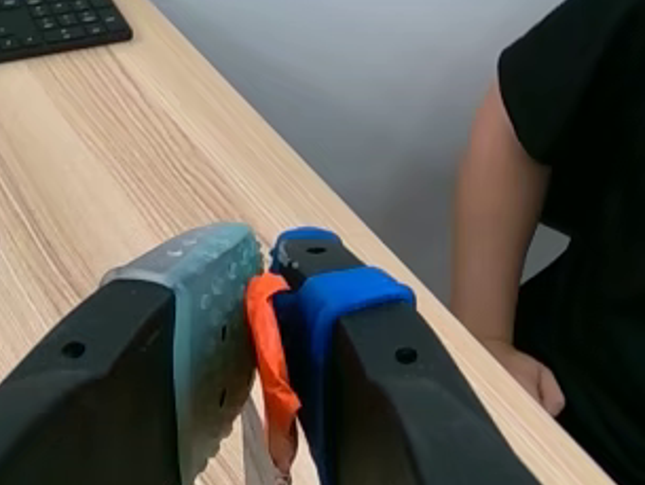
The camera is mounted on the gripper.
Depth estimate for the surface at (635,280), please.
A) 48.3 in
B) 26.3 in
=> B
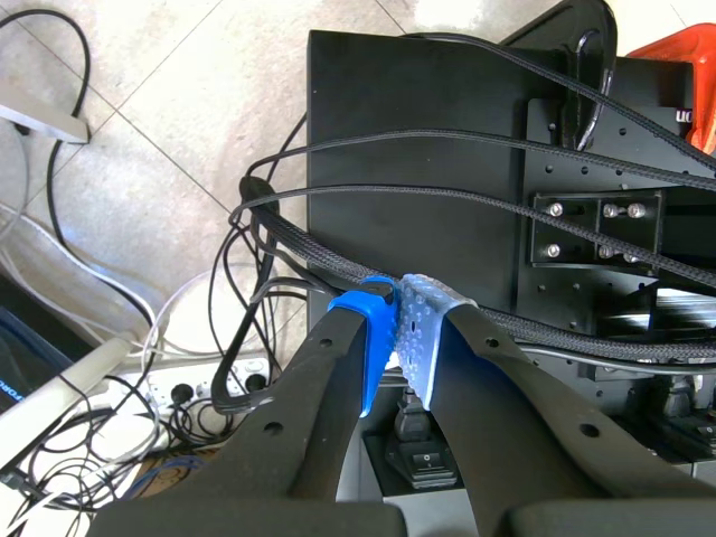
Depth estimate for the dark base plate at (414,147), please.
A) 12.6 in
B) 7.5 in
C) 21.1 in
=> A
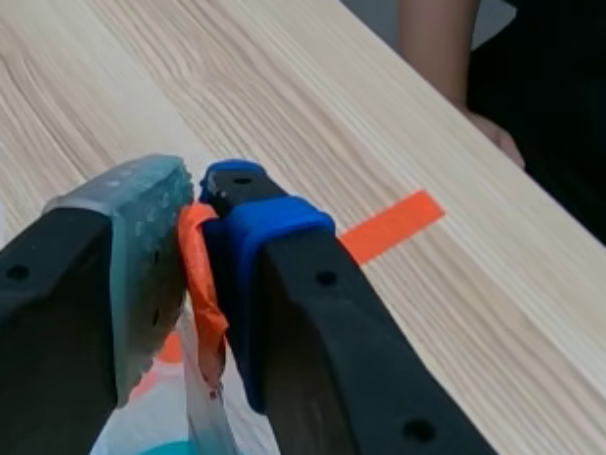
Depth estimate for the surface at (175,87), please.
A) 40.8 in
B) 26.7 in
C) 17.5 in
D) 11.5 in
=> C
